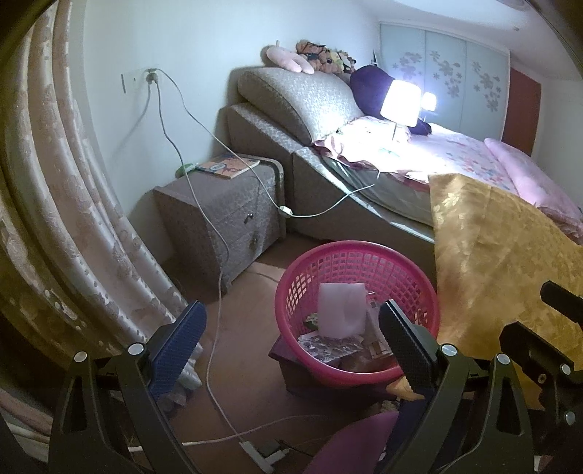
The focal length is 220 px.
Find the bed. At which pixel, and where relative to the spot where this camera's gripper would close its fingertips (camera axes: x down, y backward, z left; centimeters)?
(364, 204), offset (-19.4, -74.9, -29.9)

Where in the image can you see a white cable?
(219, 306)

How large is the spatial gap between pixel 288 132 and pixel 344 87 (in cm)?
79.5

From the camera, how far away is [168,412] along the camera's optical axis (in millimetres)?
526

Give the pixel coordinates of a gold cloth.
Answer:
(502, 248)

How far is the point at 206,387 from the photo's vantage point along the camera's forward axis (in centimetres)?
62.2

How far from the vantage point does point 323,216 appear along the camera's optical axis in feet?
3.35

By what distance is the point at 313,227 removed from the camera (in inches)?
43.04

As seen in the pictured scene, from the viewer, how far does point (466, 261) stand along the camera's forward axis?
8.65 inches

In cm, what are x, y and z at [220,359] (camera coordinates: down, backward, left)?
(42.1, -70.5, 25.5)

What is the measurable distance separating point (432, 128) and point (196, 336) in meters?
2.34

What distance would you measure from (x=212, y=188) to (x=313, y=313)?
0.61 metres

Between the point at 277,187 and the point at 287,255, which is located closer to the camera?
the point at 277,187

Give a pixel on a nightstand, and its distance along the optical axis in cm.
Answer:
[222, 215], 76.4 cm

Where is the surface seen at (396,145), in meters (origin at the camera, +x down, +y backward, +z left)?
(-0.512, -1.017, -0.553)

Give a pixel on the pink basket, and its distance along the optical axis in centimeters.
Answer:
(368, 255), 32.7 centimeters

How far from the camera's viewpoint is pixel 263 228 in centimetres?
100.1

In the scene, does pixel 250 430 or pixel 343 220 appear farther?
pixel 343 220

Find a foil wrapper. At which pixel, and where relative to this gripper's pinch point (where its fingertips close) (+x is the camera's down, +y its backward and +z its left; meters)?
[328,346], offset (0.112, -0.163, -0.052)

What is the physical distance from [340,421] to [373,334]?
1.592 ft

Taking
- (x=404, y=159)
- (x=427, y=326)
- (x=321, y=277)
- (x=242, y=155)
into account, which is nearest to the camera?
(x=427, y=326)

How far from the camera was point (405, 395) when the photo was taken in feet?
0.52

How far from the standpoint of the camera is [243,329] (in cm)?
80.3
